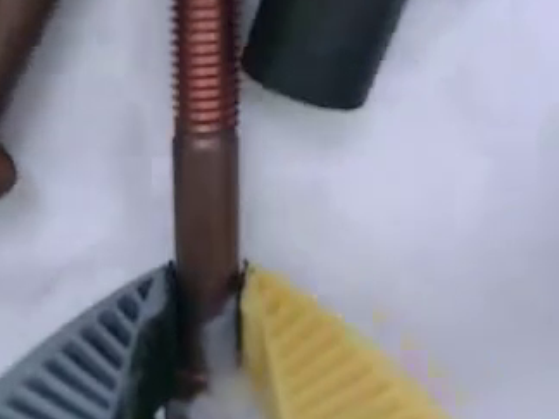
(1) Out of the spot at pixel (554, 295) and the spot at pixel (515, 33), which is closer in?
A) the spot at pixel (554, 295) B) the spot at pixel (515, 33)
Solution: B
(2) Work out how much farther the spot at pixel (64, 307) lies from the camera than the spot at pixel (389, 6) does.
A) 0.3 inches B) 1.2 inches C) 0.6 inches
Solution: B
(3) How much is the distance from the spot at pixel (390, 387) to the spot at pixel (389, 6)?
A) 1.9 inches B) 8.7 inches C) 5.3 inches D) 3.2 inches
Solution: A
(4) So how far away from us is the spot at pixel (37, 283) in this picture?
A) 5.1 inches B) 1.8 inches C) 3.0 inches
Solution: A
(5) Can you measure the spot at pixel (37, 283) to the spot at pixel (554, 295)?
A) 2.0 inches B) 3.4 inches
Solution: B
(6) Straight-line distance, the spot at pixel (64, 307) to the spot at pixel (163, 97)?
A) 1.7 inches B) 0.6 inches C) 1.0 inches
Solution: A
